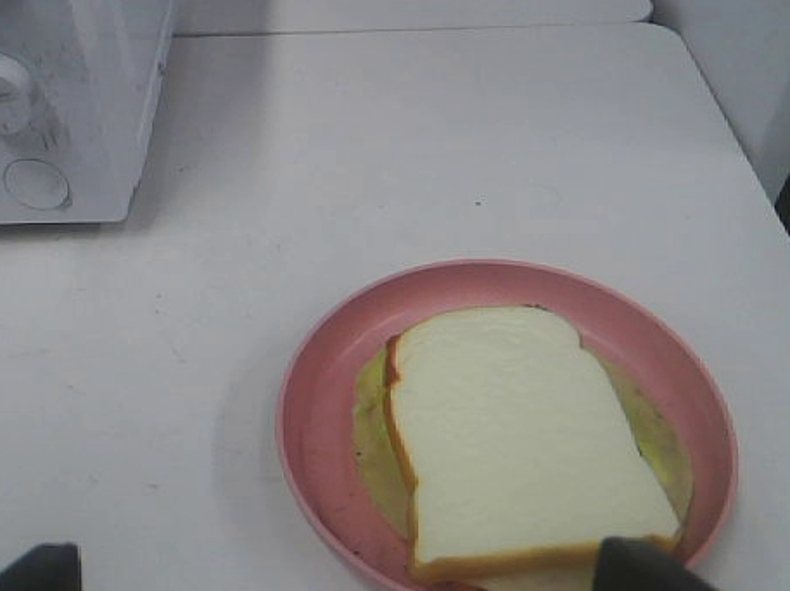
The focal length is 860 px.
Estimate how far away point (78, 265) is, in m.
0.524
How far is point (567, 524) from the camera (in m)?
0.343
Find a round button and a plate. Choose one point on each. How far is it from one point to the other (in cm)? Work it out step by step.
Round button: pixel (37, 184), depth: about 49.9 cm
Plate: pixel (617, 327), depth: about 45.2 cm
Offset in the image plane: about 33.0 cm
Depth offset = 49.9 - 45.2 = 4.7 cm
Total distance = sqrt(offset in the image plane^2 + depth offset^2) = sqrt(33.0^2 + 4.7^2) = 33.3 cm
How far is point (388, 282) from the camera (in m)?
0.464
